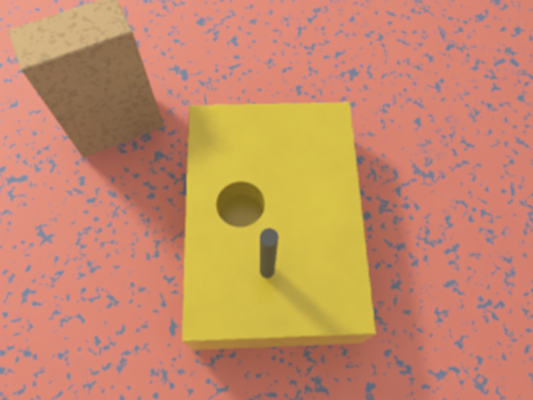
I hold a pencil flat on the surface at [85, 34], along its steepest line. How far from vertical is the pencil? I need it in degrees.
90
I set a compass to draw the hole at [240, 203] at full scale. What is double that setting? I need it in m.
0.027
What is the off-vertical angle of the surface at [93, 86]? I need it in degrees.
0
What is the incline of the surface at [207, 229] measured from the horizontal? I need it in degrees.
0
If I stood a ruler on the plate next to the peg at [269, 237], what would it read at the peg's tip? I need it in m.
0.060
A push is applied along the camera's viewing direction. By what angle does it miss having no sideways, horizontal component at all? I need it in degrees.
21
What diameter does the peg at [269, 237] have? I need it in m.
0.008
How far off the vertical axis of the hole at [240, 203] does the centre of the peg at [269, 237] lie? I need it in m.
0.040
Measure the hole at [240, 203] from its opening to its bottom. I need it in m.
0.022
